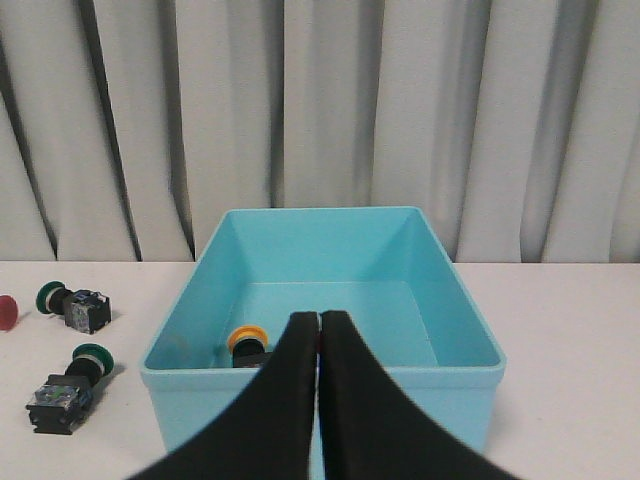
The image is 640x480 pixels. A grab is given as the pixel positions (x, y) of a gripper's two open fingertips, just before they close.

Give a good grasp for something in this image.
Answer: [[23, 432], [103, 397]]

